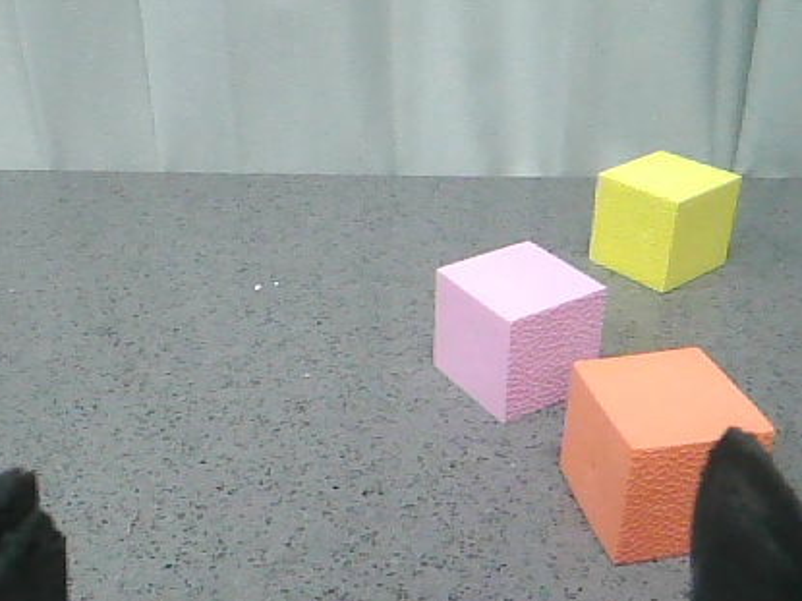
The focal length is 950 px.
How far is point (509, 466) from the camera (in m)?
0.44
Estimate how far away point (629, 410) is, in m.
0.37
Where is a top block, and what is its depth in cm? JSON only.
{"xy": [665, 207], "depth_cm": 54.9}
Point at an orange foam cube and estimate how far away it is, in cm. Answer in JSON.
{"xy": [644, 412], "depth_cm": 37.1}
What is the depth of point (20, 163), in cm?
74.6
